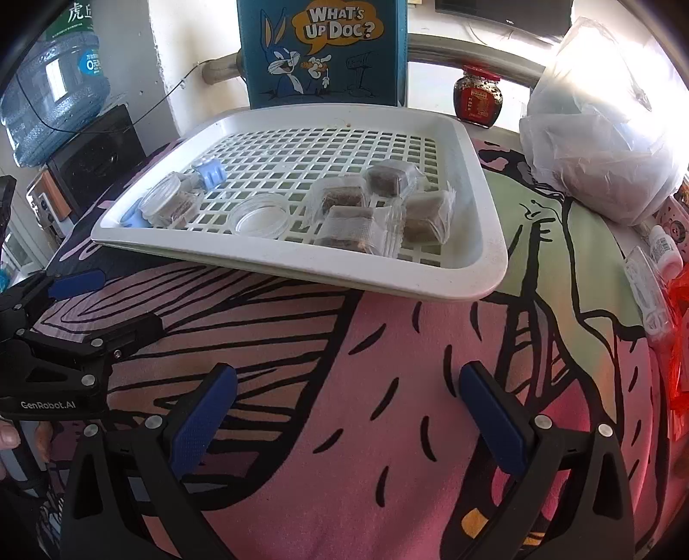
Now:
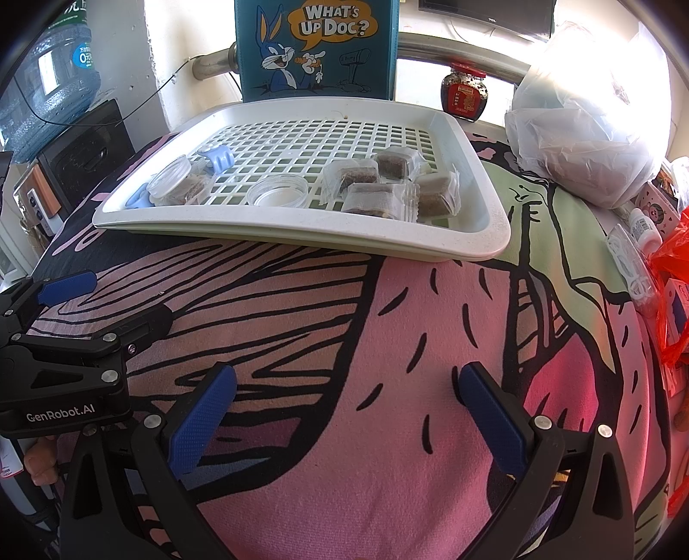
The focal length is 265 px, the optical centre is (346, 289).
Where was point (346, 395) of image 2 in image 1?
[304, 436]
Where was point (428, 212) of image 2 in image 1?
[416, 237]
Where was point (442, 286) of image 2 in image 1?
[425, 323]
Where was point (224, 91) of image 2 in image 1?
[236, 95]
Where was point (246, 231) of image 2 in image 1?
[216, 261]
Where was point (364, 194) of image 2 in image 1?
[341, 219]
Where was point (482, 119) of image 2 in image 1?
[497, 124]
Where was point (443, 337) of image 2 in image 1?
[417, 382]
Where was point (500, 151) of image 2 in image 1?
[513, 161]
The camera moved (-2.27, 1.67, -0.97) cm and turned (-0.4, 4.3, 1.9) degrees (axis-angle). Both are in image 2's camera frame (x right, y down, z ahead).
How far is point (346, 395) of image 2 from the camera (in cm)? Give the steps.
In image 1: (304, 436)
Lens distortion: too large to triangulate
Estimated depth ≈ 10.7 cm
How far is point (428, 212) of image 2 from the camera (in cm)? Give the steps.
In image 1: (416, 237)
Lens distortion: small
Corrected for the turn = (416, 237) rotated by (0.4, -4.3, -1.9) degrees = (393, 234)
Shift in x = 393 − 428 = -35 px
Pixels from centre = 393 − 346 = 47 px
Depth = (focal length × move right − pixels from centre × move ahead) / shift = (265 × (-2.27) − 47 × (-0.97)) / (-35) = (-601.55 − (-45.59)) / (-35) = -555.96 / (-35) = 15.9 cm
